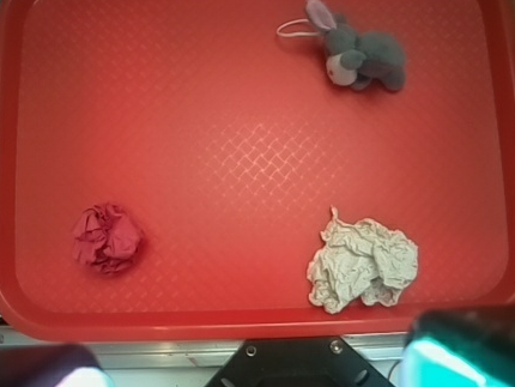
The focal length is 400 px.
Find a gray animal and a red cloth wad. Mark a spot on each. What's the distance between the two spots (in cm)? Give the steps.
Gray animal: pixel (362, 56), depth ≈ 30.2 cm
Red cloth wad: pixel (107, 236), depth ≈ 29.6 cm
Difference in the image plane ≈ 23.9 cm
Depth difference = 30.2 − 29.6 = 0.6 cm
Straight-line distance = √(difference in the image plane² + depth difference²) = √(23.9² + 0.6²) = 23.9 cm
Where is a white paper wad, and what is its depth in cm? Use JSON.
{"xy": [364, 261], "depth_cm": 30.0}
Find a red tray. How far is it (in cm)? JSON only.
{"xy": [258, 152], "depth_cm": 31.7}
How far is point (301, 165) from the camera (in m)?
0.316
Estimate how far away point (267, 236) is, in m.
0.312
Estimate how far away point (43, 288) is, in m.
0.306
